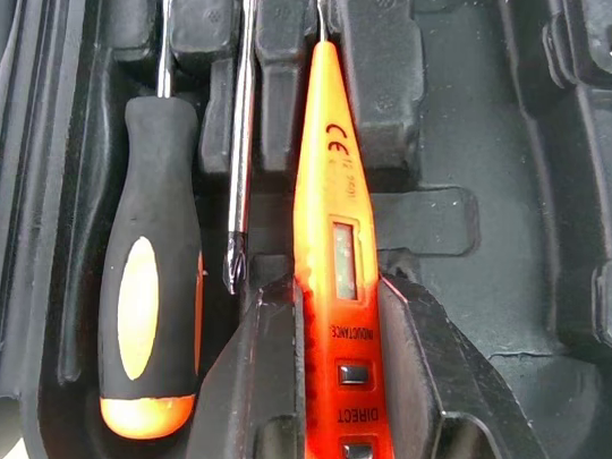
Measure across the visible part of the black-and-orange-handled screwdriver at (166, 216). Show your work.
Real size: about 1.9 cm
Edges: (117, 214), (197, 218)
Size in pixels = sqrt((197 - 117)^2 + (218 - 214)^2) = 80 px
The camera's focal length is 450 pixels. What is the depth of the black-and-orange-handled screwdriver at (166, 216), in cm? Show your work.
Distance from the camera = focal length * real size / size in pixels = 450 * 1.9 / 80 = 10.7 cm
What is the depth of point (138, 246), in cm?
10.6
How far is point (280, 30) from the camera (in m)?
0.116
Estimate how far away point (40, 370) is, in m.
0.100
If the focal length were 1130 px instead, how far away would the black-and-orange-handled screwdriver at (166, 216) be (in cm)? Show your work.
Distance from the camera = focal length * real size / size in pixels = 1130 * 1.9 / 80 = 26.8 cm
